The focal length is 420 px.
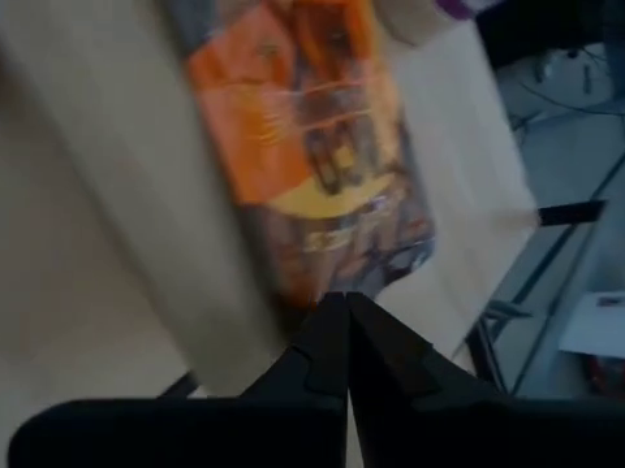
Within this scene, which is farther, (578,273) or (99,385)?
(578,273)

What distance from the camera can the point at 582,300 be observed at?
234.2 centimetres

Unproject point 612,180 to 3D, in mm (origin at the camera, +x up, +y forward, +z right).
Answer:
(414, 3253, 2299)

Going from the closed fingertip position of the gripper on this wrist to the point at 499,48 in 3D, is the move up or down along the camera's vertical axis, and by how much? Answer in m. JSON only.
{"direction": "up", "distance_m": 0.813}

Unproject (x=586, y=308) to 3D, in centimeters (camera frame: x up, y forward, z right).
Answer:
(-39.9, 225.5, 145.7)

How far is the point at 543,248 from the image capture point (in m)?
2.38

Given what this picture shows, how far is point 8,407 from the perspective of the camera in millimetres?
183

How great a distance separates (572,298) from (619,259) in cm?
110.6

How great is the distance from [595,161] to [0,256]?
11.938 feet

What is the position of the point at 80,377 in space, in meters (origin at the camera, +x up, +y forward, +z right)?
(-0.070, 0.201, -0.113)

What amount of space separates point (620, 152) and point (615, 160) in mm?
185

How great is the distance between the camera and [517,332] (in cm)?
216.5

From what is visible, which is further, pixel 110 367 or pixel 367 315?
pixel 110 367

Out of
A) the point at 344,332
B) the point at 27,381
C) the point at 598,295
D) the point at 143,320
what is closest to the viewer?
the point at 344,332

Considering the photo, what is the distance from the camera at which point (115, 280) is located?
219 millimetres

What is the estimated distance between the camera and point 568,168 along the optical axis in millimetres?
2720

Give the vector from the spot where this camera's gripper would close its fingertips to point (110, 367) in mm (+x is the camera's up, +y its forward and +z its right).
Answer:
(-49, 101, -111)

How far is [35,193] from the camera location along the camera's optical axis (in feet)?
0.66

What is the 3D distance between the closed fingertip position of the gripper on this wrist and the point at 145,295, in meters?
0.15

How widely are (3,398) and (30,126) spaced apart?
0.417 ft

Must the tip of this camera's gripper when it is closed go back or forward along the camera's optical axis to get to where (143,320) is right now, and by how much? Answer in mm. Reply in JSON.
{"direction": "forward", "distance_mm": 116}

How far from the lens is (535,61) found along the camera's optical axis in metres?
2.53

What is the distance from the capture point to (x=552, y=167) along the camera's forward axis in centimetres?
257.3

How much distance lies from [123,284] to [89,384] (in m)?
0.05

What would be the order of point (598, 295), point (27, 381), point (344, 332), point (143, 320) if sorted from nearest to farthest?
point (344, 332)
point (27, 381)
point (143, 320)
point (598, 295)

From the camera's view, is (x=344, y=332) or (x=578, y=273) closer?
(x=344, y=332)

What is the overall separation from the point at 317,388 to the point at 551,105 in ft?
9.44
